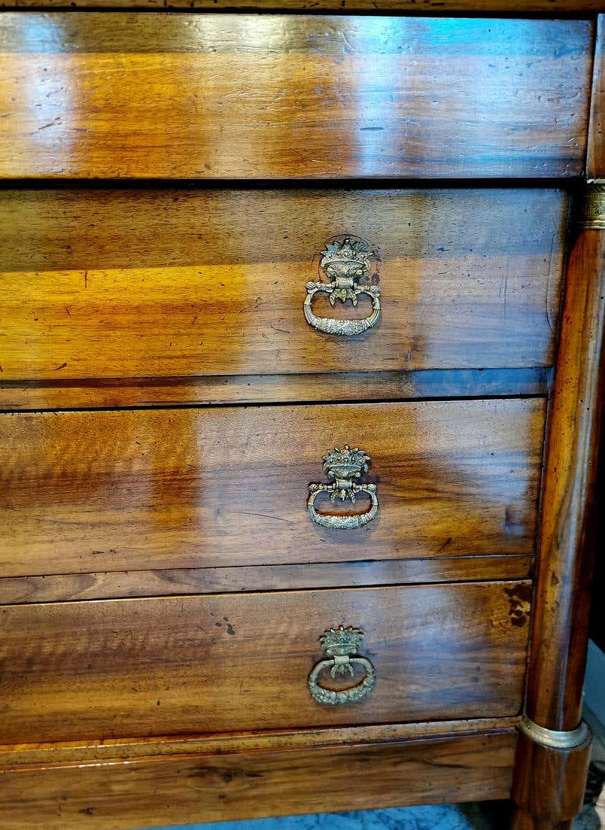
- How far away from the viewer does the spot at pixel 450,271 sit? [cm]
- Roughly 110.3 cm from the viewpoint.
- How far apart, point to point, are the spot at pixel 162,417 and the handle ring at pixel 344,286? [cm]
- Best guess: 25.2 cm.
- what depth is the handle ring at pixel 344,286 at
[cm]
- Maybe 109.1 cm.
